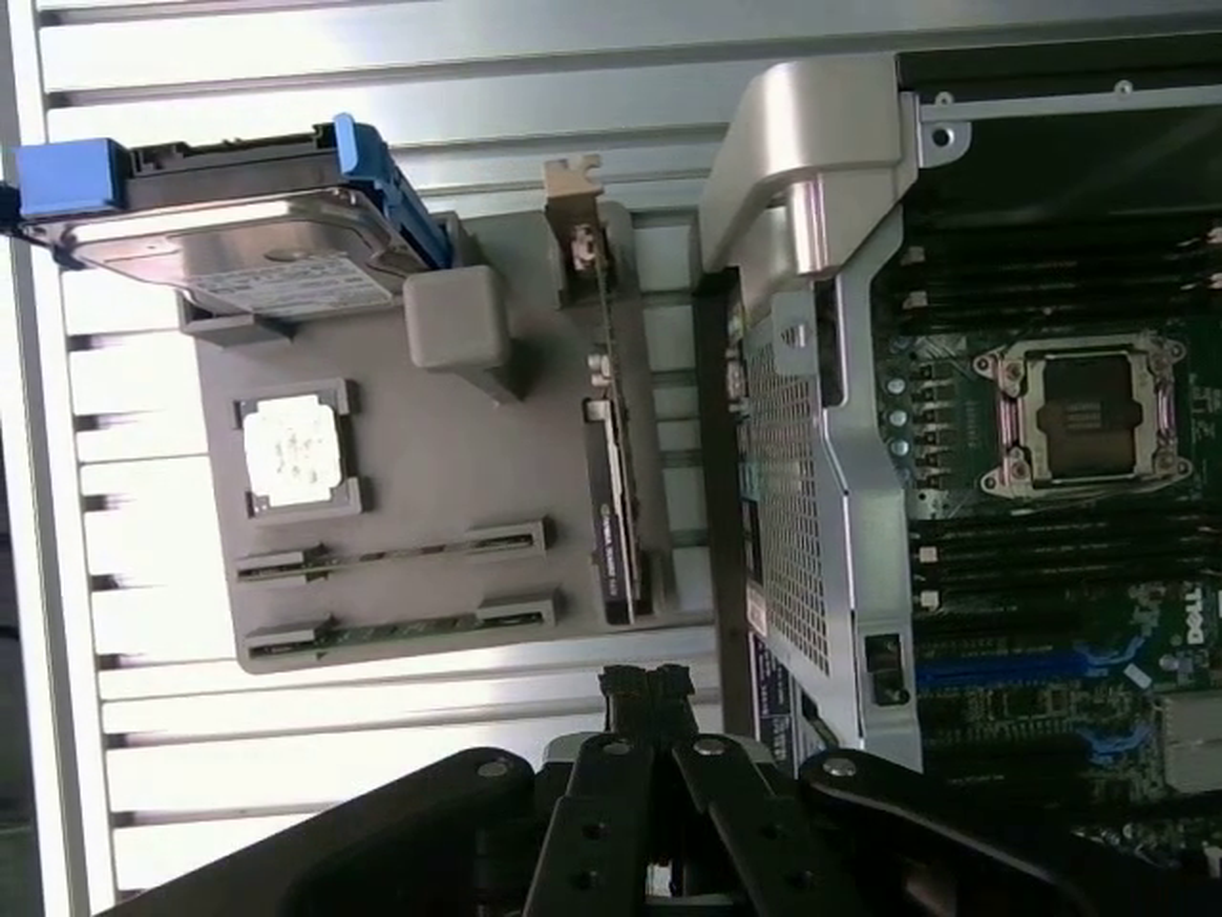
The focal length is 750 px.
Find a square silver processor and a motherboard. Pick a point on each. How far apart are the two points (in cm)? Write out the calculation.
Square silver processor: at (1083, 402), depth ~ 35.1 cm
Motherboard: at (1051, 354), depth ~ 34.9 cm
Offset in the image plane ~ 2.8 cm
Depth offset = 35.1 - 34.9 = 0.2 cm
Total distance = sqrt(offset in the image plane**2 + depth offset**2) = sqrt(2.8**2 + 0.2**2) = 2.8 cm
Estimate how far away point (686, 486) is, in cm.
37.2
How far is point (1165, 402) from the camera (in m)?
0.35
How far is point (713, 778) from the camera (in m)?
0.10
